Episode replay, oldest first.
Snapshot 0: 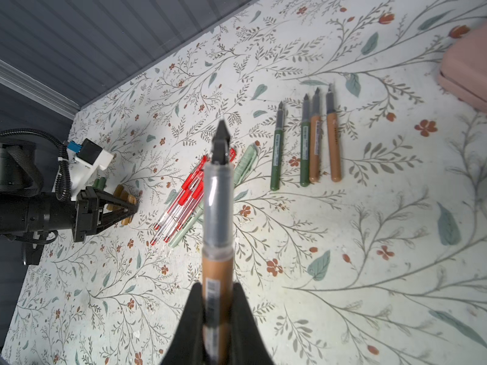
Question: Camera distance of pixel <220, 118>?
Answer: Approx. 35.8 centimetres.

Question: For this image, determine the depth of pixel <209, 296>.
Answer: Approx. 6.6 centimetres.

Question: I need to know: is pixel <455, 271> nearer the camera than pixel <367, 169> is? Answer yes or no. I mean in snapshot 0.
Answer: Yes.

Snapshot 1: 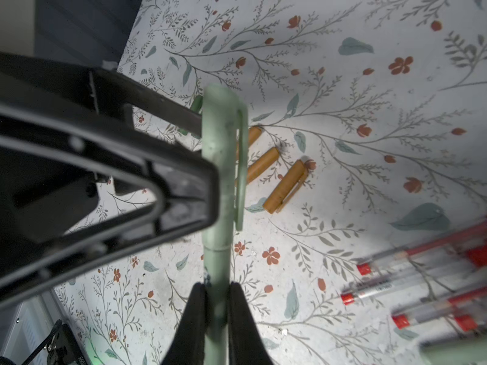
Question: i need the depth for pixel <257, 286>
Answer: Approx. 21.1 centimetres.

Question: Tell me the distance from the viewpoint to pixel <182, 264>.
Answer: Approx. 25.4 centimetres.

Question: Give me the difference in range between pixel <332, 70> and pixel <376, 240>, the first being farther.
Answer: Approx. 4.1 centimetres.

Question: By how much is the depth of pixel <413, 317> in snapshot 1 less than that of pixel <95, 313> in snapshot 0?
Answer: 19.7 centimetres.

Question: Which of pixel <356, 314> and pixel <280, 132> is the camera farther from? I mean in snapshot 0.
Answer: Pixel <280, 132>.

